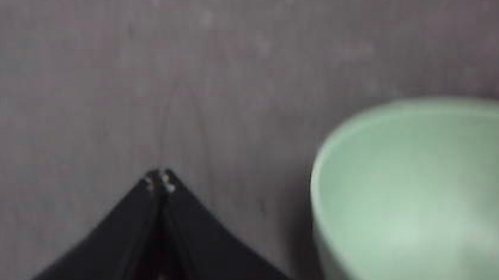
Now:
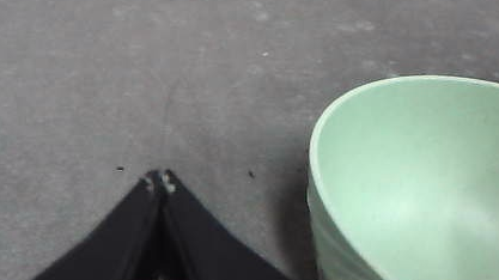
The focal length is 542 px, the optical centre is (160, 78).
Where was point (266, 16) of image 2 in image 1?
[268, 48]
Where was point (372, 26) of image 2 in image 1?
[373, 50]
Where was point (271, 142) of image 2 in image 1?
[279, 175]
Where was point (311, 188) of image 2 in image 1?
[311, 222]
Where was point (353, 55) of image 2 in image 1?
[356, 81]
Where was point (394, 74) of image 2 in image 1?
[395, 97]
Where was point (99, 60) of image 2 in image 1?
[108, 105]
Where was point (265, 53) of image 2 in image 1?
[268, 85]
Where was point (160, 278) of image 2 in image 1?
on the gripper
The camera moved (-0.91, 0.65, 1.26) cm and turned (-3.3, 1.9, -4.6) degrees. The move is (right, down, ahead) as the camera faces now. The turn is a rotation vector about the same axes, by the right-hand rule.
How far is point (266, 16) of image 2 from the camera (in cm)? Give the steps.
Same point in image 1: (268, 48)
Lens distortion: small
Without the rotation = (268, 48) rotated by (3.3, -1.9, 4.6) degrees = (253, 25)
Parallax in x = 253 - 266 = -13 px
Pixels from centre = 253 - 160 = 93 px
Depth = (focal length * move right - pixels from centre * move ahead) / parallax = (542 * (-0.91) - 93 * 1.26) / (-13) = (-493.22 - 117.18) / (-13) = -610.4 / (-13) = 47.0 cm
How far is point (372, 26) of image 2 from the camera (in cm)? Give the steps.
Same point in image 1: (373, 50)
Lens distortion: small
Without the rotation = (373, 50) rotated by (3.3, -1.9, 4.6) degrees = (356, 35)
Parallax in x = 356 - 372 = -16 px
Pixels from centre = 356 - 160 = 196 px
Depth = (focal length * move right - pixels from centre * move ahead) / parallax = (542 * (-0.91) - 196 * 1.26) / (-16) = (-493.22 - 246.96) / (-16) = -740.18 / (-16) = 46.3 cm
